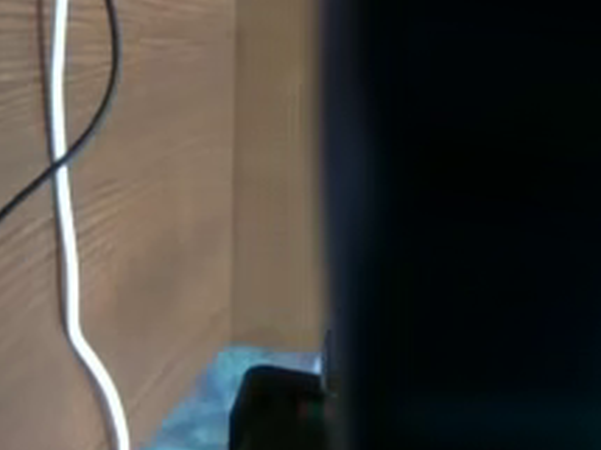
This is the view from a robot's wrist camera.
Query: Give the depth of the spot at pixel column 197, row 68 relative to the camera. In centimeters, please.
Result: Around 89.3 cm.
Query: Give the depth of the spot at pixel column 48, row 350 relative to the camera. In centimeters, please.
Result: Around 66.2 cm.
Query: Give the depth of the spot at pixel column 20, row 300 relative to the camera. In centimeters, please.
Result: Around 61.7 cm.
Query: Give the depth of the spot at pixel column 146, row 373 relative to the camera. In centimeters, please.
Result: Around 84.2 cm.
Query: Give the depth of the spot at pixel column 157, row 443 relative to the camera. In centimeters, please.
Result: Around 97.7 cm.
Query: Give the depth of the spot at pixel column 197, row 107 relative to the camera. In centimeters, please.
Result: Around 90.4 cm.
